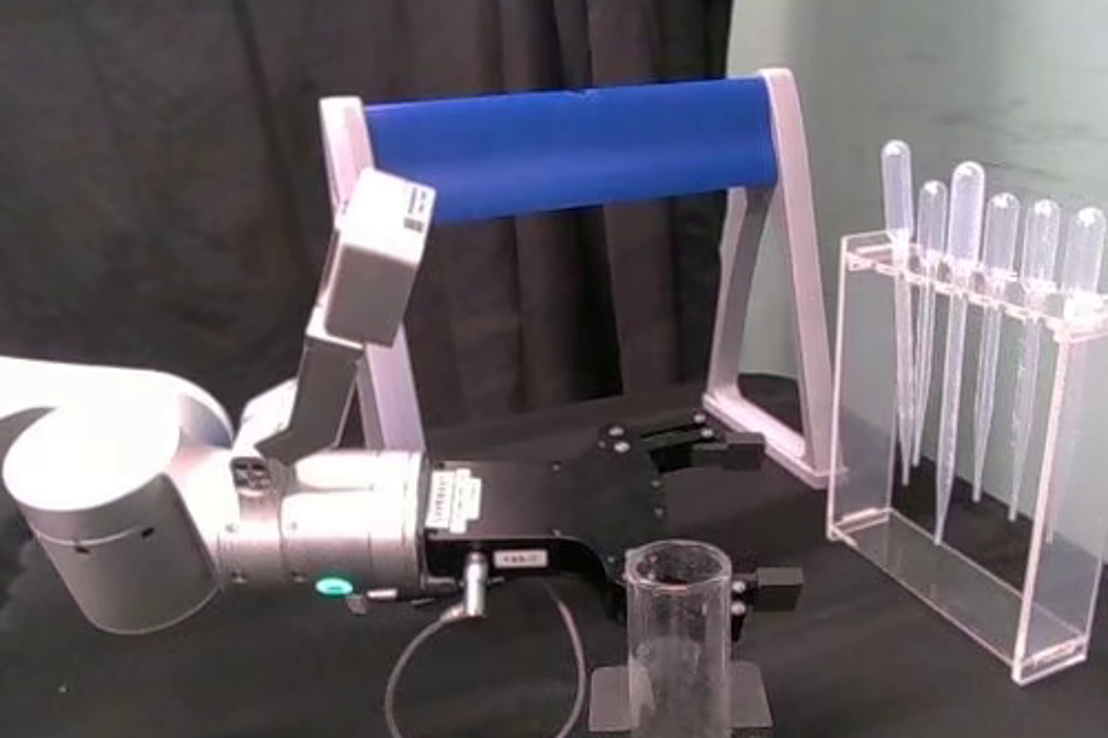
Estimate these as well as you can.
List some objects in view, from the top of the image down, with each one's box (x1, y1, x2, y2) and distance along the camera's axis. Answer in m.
1. blue and white stand: [321, 69, 831, 488]; 0.504 m
2. clear plastic pipette: [882, 140, 917, 483]; 0.452 m
3. clear plastic pipette: [935, 162, 986, 545]; 0.418 m
4. clear plastic pipette: [911, 182, 948, 463]; 0.440 m
5. clear plastic pipette: [973, 193, 1019, 501]; 0.403 m
6. clear plastic pipette: [1046, 206, 1106, 541]; 0.360 m

